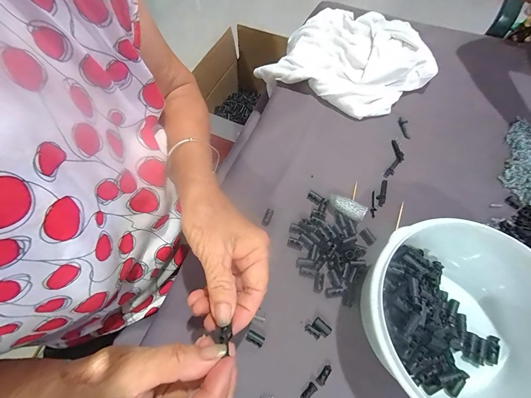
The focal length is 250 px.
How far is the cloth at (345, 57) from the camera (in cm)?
40.2
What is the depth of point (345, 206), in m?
0.298
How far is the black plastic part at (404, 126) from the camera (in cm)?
36.7
